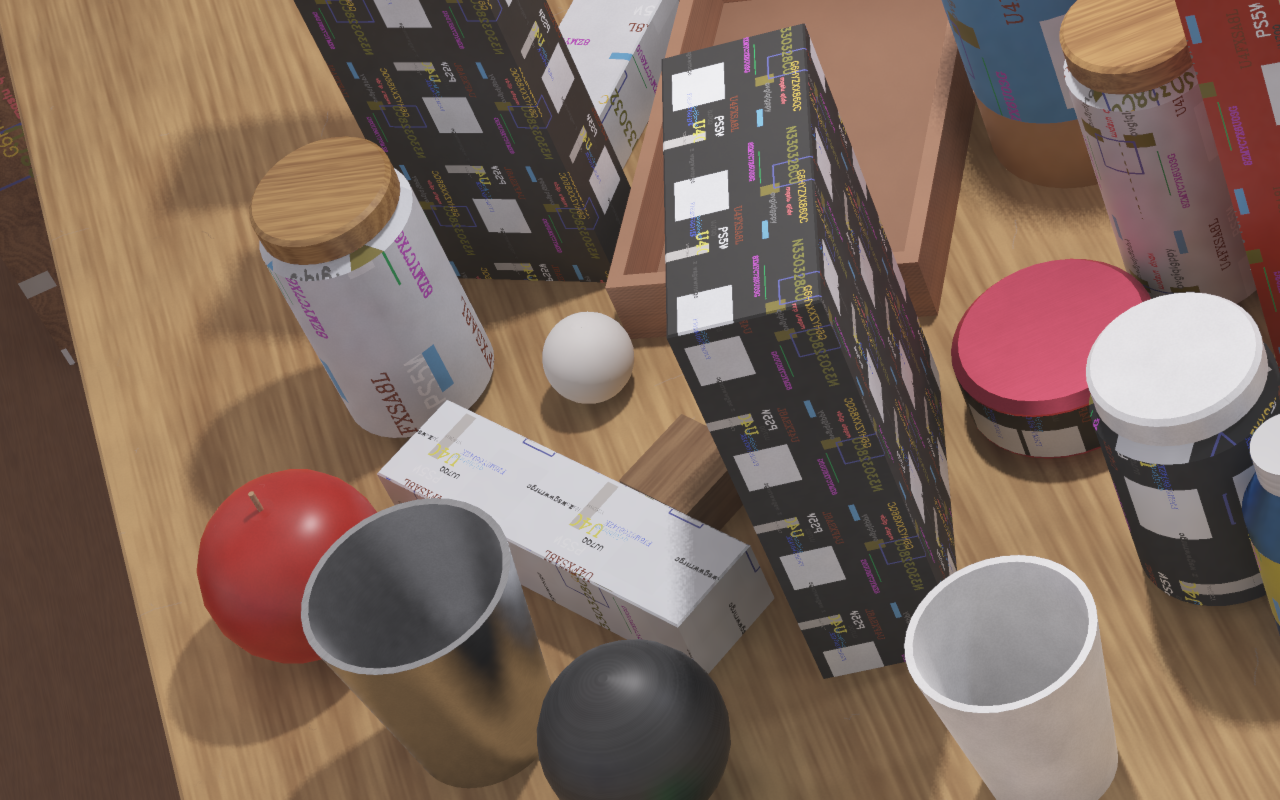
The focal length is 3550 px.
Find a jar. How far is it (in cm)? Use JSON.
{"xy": [1185, 438], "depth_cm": 128.9}
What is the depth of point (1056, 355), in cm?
142.8
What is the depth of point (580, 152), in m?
1.550
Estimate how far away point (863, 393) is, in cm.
129.0
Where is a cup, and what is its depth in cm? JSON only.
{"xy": [1011, 658], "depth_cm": 133.1}
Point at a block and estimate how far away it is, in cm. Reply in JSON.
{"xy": [686, 474], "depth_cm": 146.6}
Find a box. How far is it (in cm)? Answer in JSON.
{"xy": [589, 536], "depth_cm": 144.2}
